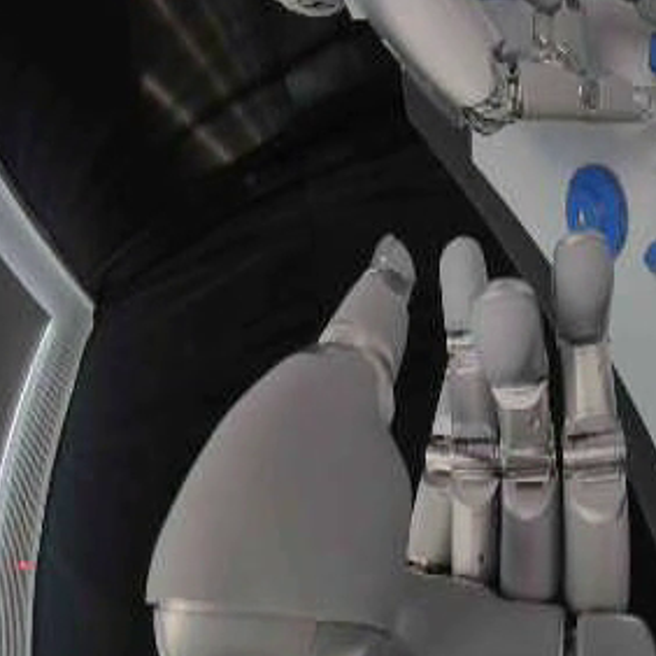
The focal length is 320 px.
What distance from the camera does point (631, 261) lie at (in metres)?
0.143

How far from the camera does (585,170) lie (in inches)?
6.54

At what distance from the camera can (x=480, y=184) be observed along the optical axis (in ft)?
1.308

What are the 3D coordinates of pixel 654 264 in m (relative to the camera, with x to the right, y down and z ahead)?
(0.173, -0.038, 0.110)

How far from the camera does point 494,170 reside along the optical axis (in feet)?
1.075

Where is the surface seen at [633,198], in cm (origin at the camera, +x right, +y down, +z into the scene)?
(18.3, -7.6, 13.1)

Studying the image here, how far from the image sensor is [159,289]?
1309mm

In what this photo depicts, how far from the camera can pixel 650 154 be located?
0.109 metres

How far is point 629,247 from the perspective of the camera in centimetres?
14.3

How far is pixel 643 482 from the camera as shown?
0.148 meters

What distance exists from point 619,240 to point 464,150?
31.5 cm

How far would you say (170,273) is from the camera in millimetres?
1342

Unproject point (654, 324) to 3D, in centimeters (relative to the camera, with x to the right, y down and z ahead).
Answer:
(20.5, -1.2, 12.9)
